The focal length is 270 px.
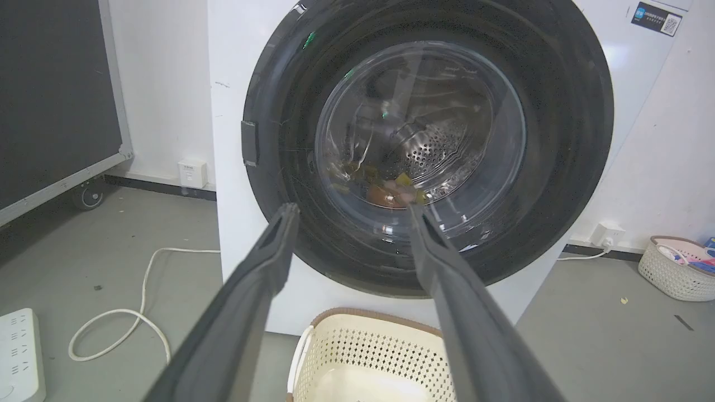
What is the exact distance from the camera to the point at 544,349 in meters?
0.703

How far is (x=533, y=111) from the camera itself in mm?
354

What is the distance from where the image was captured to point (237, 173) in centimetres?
43.4

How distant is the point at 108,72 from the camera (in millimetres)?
860

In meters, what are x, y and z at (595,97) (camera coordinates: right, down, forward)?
(0.290, -0.117, 0.316)

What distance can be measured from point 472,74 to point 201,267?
83.0 centimetres

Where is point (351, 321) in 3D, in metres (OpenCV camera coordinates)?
(-0.006, 0.256, 0.551)

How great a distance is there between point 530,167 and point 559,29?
0.575ft

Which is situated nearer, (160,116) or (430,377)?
(430,377)

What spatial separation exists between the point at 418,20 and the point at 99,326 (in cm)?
86.3

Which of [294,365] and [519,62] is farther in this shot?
[294,365]

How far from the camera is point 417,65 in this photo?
0.362 metres

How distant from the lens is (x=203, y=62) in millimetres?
862

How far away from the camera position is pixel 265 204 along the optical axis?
0.425 meters

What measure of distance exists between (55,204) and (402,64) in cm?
128.5

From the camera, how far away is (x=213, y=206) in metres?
1.078

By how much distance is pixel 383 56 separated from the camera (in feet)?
1.163

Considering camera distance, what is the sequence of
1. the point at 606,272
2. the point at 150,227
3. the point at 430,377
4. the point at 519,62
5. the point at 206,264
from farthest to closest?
the point at 606,272
the point at 150,227
the point at 206,264
the point at 430,377
the point at 519,62

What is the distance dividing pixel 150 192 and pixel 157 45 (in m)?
0.577

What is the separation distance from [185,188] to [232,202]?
0.801 meters

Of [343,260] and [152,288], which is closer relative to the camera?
[343,260]

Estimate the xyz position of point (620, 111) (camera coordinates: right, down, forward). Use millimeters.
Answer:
(378, -119, 369)

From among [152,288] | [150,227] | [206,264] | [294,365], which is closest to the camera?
[294,365]
